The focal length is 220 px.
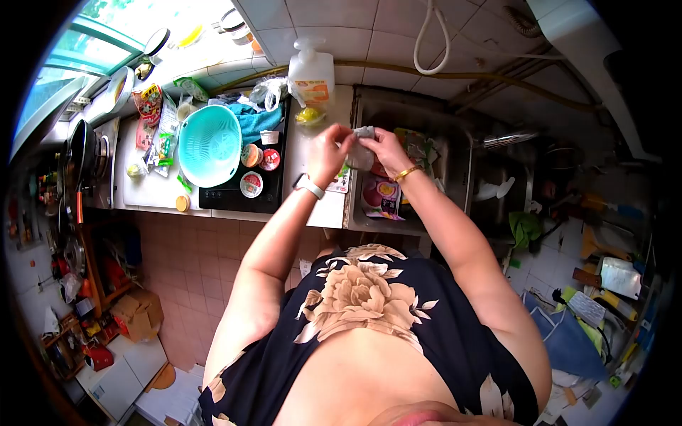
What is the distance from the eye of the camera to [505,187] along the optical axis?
21.89 inches

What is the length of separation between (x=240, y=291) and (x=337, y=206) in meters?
0.402

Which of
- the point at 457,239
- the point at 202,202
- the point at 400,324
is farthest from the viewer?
the point at 202,202

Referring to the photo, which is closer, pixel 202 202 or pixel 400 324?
pixel 400 324

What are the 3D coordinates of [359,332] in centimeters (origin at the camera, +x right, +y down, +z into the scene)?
(2.5, 13.0, 24.1)

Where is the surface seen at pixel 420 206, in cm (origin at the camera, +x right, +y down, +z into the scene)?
(15.7, -3.6, 39.9)

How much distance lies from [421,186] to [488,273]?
0.652 ft

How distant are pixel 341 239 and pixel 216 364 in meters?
1.171

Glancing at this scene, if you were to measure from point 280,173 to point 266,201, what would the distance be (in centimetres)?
9.1

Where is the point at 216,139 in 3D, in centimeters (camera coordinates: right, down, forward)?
(-37.5, -26.4, 55.3)

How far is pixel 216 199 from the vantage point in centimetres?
60.4

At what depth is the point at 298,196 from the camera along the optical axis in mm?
398

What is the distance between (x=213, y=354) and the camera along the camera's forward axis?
0.204 metres

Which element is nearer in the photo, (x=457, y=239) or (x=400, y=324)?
(x=400, y=324)

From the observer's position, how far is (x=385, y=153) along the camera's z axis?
0.405m

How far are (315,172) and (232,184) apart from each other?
304mm

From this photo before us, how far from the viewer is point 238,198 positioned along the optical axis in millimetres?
604

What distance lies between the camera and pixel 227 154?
0.567m

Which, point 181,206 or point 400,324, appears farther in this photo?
point 181,206

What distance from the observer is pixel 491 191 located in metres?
0.597

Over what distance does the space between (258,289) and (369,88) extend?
620 mm

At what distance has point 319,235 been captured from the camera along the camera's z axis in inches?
57.95

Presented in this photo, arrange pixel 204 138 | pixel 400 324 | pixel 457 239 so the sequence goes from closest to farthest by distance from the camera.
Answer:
pixel 400 324, pixel 457 239, pixel 204 138
